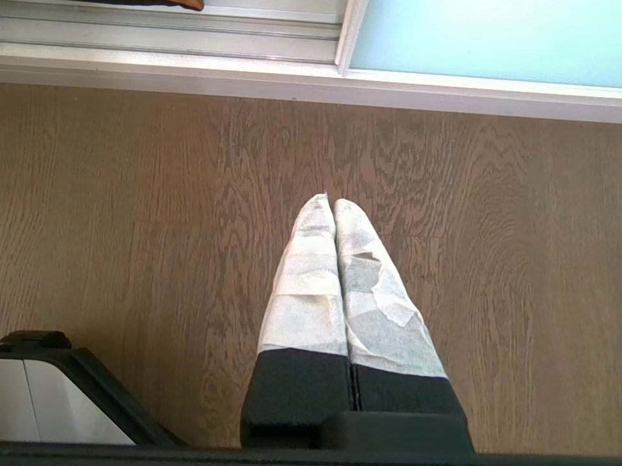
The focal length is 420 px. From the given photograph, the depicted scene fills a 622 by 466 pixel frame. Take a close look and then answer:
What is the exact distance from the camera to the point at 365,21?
20.84 inches

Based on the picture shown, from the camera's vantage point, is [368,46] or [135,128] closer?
[368,46]

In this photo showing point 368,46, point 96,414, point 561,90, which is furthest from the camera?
point 561,90

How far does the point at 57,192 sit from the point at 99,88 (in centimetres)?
18.5

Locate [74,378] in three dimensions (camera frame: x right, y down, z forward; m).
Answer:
(-0.219, 0.135, 0.378)

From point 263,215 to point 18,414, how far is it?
406mm

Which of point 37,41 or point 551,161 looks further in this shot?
point 551,161

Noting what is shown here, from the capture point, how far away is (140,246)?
25.54 inches

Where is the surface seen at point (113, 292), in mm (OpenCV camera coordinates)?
(-305, 92, 636)

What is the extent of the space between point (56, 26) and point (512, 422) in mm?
926

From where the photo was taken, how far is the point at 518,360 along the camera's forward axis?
67.8 centimetres

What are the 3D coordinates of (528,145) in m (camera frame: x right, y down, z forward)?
(0.367, -0.148, 0.724)

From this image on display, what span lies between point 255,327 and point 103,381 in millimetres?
269

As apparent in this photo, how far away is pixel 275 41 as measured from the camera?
0.636m

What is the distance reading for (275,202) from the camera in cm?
67.4

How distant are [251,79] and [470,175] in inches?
15.33

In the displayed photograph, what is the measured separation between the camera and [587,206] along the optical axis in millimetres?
723

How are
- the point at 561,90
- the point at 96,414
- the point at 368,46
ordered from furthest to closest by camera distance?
the point at 561,90 > the point at 368,46 > the point at 96,414

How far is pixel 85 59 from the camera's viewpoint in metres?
0.611

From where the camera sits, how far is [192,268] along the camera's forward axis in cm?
65.0

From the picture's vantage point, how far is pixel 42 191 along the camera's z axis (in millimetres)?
649

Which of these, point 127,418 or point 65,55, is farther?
point 65,55

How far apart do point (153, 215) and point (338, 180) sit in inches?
11.86
